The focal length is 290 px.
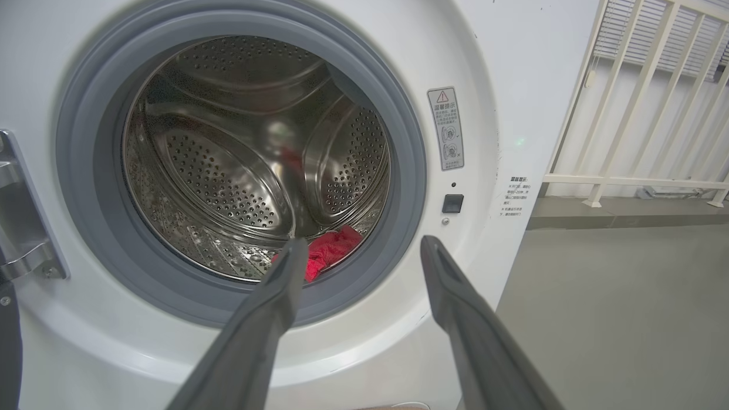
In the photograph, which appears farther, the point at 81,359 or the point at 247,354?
the point at 81,359

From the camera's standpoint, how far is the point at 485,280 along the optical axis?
0.363m

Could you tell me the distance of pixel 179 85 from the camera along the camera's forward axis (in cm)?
55.4

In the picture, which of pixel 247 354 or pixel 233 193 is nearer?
pixel 247 354

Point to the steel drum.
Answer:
(222, 170)

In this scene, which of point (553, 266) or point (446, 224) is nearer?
point (446, 224)

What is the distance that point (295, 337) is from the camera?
358 millimetres

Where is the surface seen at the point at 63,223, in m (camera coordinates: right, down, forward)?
(-0.277, 0.016, 0.247)

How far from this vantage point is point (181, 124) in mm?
585

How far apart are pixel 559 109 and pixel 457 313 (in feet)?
1.000

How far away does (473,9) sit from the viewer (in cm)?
23.5

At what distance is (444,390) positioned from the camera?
0.451m

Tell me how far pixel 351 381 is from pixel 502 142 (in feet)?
1.198

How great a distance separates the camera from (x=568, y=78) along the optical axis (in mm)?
276

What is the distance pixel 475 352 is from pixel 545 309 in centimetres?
104.3

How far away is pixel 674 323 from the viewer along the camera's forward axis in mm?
841

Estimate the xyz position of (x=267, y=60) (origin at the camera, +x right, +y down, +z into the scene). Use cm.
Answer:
(-18.6, -28.0, 55.9)

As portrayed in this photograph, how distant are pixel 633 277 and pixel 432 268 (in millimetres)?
1455
